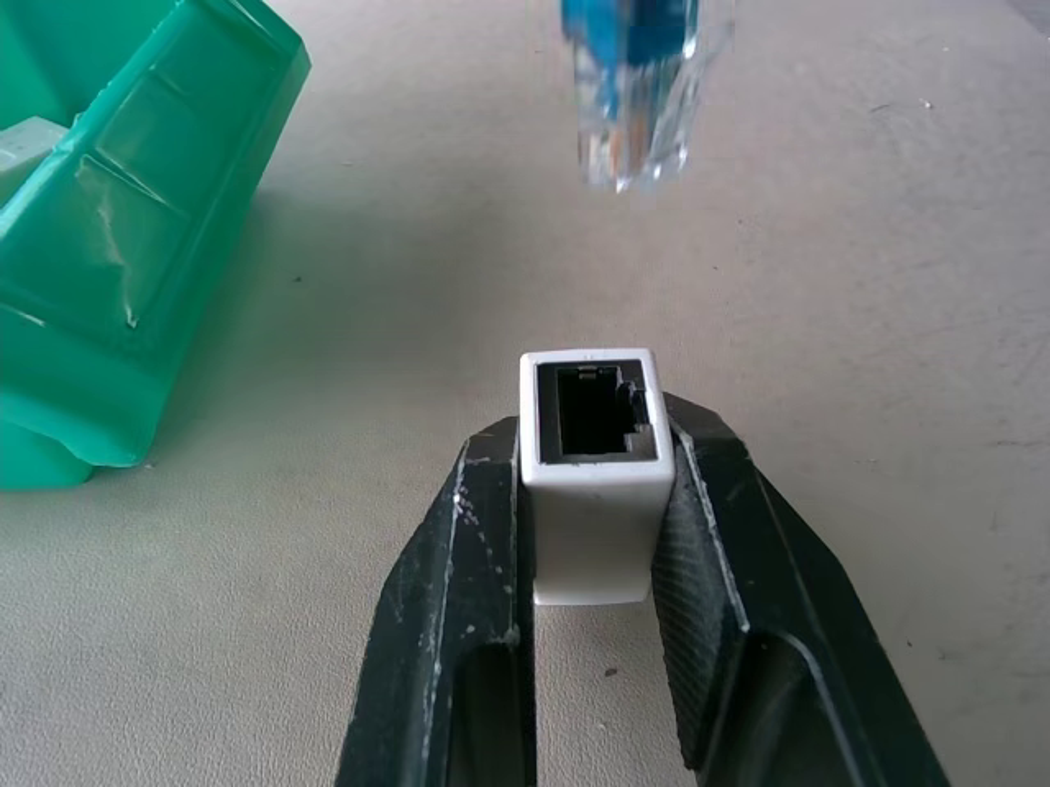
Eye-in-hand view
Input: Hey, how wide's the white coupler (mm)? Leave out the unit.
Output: 18
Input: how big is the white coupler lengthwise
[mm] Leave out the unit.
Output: 37
